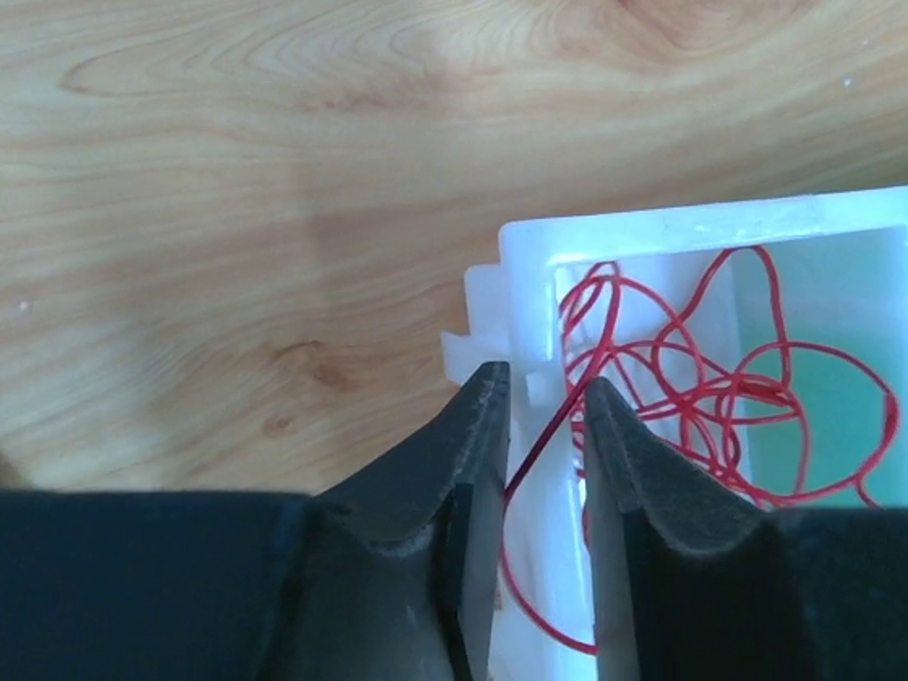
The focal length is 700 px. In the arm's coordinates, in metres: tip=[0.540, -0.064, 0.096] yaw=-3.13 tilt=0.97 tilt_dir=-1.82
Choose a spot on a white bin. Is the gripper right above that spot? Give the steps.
White bin: pixel (667, 235)
Going straight down, the gripper lands at: (545, 385)
Offset right in the image ≈ 0.026 m
Offset up in the image ≈ 0.033 m
Image right, in the arm's axes = (cos(yaw), sin(yaw)) = (cos(-3.13), sin(-3.13)) = (-1.000, -0.012)
Image up, in the arm's axes = (-sin(yaw), cos(yaw)) = (0.012, -1.000)
Move = offset right · image right + offset up · image up = 0.026 · (-1.000, -0.012) + 0.033 · (0.012, -1.000) = (-0.026, -0.033) m
Goal = tip + move = (0.540, -0.064) + (-0.026, -0.033) = (0.514, -0.097) m
Distance to move = √((-0.026)² + (-0.033)²) = 0.042 m
Lined up (within 0.02 m)? 0.042 ≥ 0.02, so no
